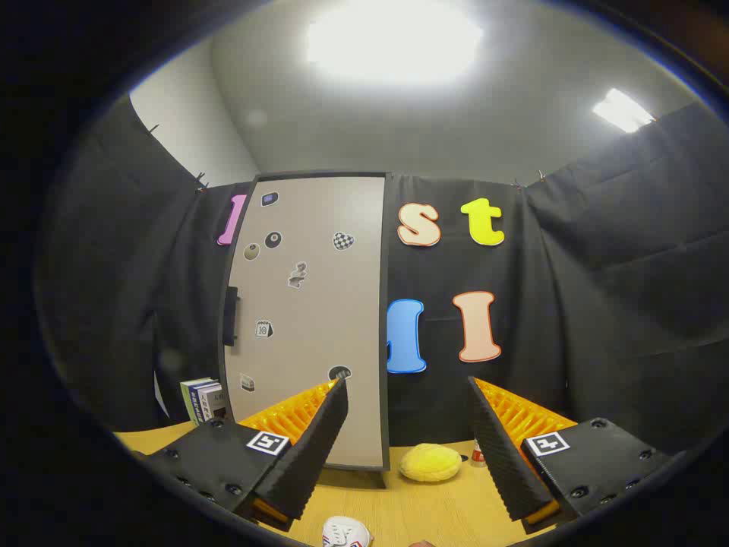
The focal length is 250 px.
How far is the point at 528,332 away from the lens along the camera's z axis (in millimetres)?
919

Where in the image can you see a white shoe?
[345, 531]

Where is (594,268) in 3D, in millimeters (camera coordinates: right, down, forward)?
(967, -39, 728)

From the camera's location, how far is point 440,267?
111.7cm

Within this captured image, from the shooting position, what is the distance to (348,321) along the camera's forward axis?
1.805 ft

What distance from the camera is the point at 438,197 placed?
1.211m

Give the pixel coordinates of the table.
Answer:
(414,510)

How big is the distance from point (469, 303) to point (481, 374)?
1.269ft

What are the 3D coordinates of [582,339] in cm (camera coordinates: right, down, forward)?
(88.3, 31.5, 69.7)

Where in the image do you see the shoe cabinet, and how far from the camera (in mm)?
(308,319), 557 mm

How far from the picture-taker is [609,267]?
65.3 cm

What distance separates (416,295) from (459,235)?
405mm

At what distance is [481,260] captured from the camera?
1.104 metres

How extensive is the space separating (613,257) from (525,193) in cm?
67.6

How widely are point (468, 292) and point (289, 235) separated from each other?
83.9cm

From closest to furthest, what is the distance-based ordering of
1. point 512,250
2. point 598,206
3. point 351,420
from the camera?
point 351,420
point 598,206
point 512,250

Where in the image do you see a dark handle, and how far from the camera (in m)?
(229, 315), 0.546 m

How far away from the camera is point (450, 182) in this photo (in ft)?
4.015

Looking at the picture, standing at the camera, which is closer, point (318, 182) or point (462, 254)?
point (318, 182)

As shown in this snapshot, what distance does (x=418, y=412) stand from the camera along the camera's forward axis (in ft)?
2.996

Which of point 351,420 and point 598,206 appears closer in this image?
point 351,420
